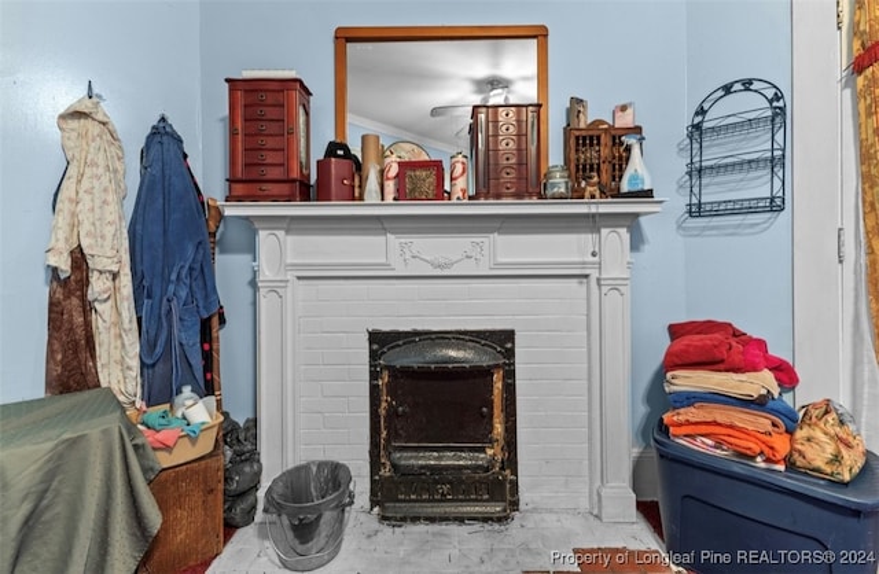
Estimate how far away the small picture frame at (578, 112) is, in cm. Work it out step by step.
Edges: (577, 96), (577, 127)
Actual size: about 14.3 cm
Size in pixels = 127 - 96 = 31 px
Focal length: about 440 px
Depth = focal length * actual size / size in pixels = 440 * 14.3 / 31 = 203.0 cm
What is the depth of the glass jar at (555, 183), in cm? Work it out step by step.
Edges: (557, 164), (557, 198)
Actual size: about 14.7 cm
Size in pixels = 198 - 164 = 34 px
Depth = focal length * actual size / size in pixels = 440 * 14.7 / 34 = 190.2 cm
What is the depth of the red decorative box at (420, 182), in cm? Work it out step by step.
Edges: (397, 180), (444, 180)
Actual size: about 20.6 cm
Size in pixels = 444 - 397 = 47 px
Depth = focal length * actual size / size in pixels = 440 * 20.6 / 47 = 192.9 cm
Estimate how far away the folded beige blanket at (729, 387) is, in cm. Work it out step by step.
Edges: (663, 386), (779, 386)
Actual size: about 40.0 cm
Size in pixels = 779 - 663 = 116 px
Depth = focal length * actual size / size in pixels = 440 * 40.0 / 116 = 151.7 cm
